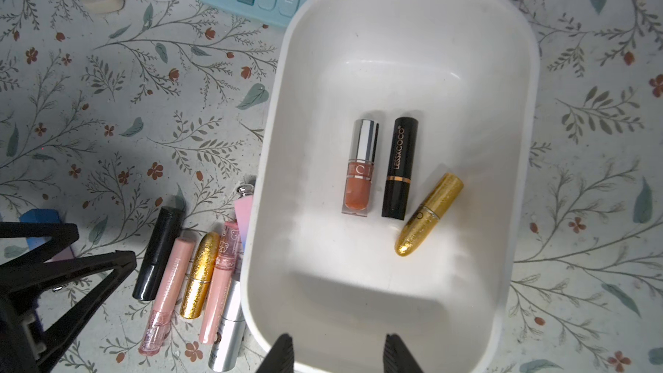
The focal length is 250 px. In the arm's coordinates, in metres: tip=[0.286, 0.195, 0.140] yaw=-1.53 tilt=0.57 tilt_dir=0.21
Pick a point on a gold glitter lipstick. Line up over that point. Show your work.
Gold glitter lipstick: at (204, 261)
Where the gripper would land: (359, 284)
Gap right in the picture: about -0.141 m
Gap up in the picture: about 0.017 m
Picture right, in the arm's axes = (cos(yaw), sin(yaw)) = (cos(-1.53), sin(-1.53)) = (0.041, -0.999)
Picture up, in the arm's axes = (-sin(yaw), cos(yaw)) = (0.999, 0.041)
Move = gap right * picture right + gap up * picture up = -0.141 * (0.041, -0.999) + 0.017 * (0.999, 0.041) = (0.011, 0.142) m
Target = tip + move = (0.286, 0.195) + (0.011, 0.142) = (0.297, 0.337) m
Distance to move = sqrt(0.011^2 + 0.142^2) = 0.142 m
Lined up before the move (within 0.02 m)? 0.142 >= 0.02, so no
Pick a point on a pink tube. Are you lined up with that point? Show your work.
Pink tube: at (226, 258)
Where the gripper would land: (359, 284)
Gap right in the picture: about -0.120 m
Gap up in the picture: about 0.020 m
Picture right, in the arm's axes = (cos(yaw), sin(yaw)) = (cos(-1.53), sin(-1.53)) = (0.041, -0.999)
Picture up, in the arm's axes = (-sin(yaw), cos(yaw)) = (0.999, 0.041)
Move = gap right * picture right + gap up * picture up = -0.120 * (0.041, -0.999) + 0.020 * (0.999, 0.041) = (0.015, 0.121) m
Target = tip + move = (0.286, 0.195) + (0.015, 0.121) = (0.301, 0.316) m
Distance to move = sqrt(0.015^2 + 0.121^2) = 0.122 m
Lined up (within 0.02 m)? 0.122 >= 0.02, so no
